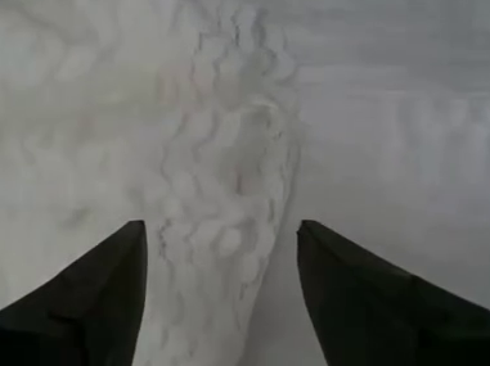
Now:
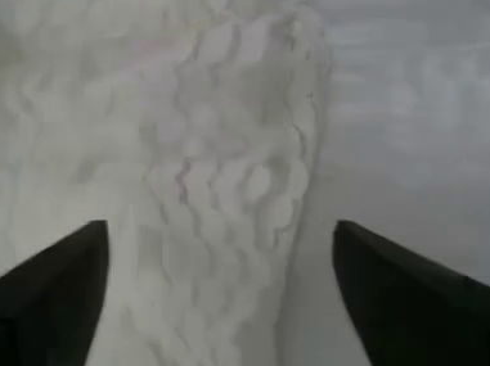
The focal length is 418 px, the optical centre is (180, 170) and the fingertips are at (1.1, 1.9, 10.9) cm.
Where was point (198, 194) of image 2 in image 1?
[175, 247]
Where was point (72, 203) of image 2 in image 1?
[60, 246]
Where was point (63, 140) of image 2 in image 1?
[57, 190]
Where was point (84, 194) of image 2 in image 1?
[72, 238]
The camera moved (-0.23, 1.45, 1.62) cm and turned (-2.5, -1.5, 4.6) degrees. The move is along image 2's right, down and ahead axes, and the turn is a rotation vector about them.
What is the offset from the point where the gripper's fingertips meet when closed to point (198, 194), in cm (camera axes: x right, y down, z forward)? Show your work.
Same point in image 1: (175, 247)
Lens distortion: small
With the camera's turn undone = (175, 247) rotated by (2.5, 1.5, -4.6) degrees = (191, 228)
Disparity in y = 228 - 194 = 34 px
Pixels from centre = 228 - 170 = 58 px
Depth = (focal length × move down - pixels from centre × move ahead) / disparity = (418 × 1.45 - 58 × 1.62) / 34 = (606.1 - 93.96) / 34 = 512.14 / 34 = 15.1 cm
Right of the camera = (x - centre x) × depth / focal length = (198 - 180) × 15.1 / 418 = 0.7 cm
Down from the camera = (y - centre y) × depth / focal length = (194 - 170) × 15.1 / 418 = 0.9 cm
From the fingertips = (right, down, depth) - fingertips = (0.7, 0.9, 15.1) - (1.1, 1.9, 10.9) = (-0.4, -1.0, 4.2) cm
If I closed now, would that point be between the fingertips? no
